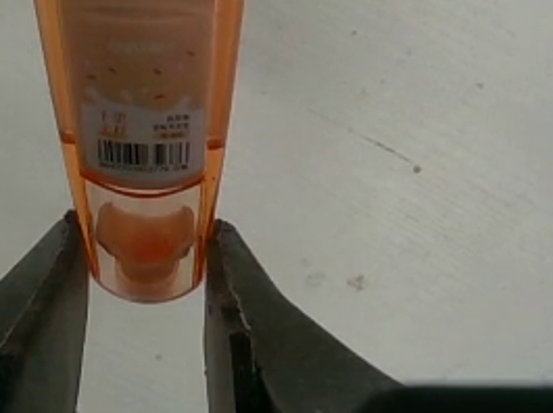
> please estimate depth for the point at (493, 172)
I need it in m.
0.289 metres
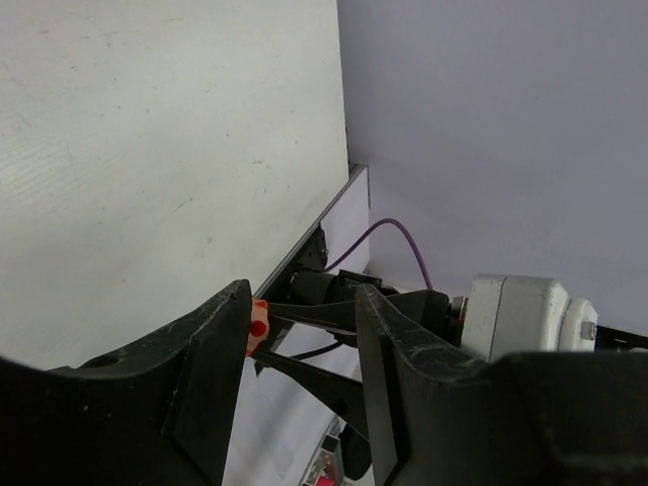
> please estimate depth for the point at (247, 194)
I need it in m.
0.420 metres
